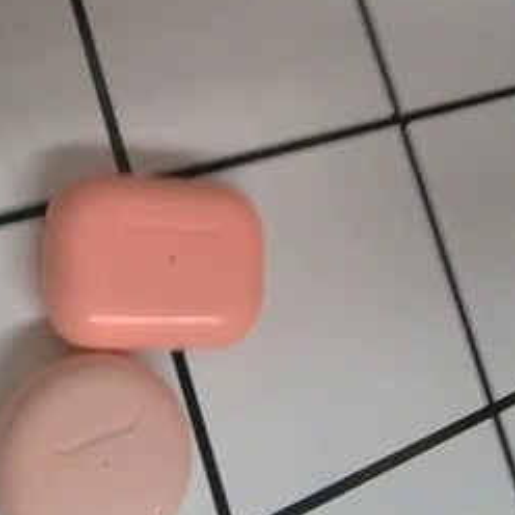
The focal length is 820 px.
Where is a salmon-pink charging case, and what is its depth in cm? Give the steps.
Pixel: (150, 258)
Edge pixels: (44, 262), (262, 262)
Apparent size = 262 − 44 = 218 px
Physical size ≈ 5.8 cm
Depth = focal length × physical size ÷ apparent size = 820 × 5.8 ÷ 218 = 21.8 cm
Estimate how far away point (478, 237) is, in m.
0.282
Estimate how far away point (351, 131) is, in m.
0.270
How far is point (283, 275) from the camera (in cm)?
24.6
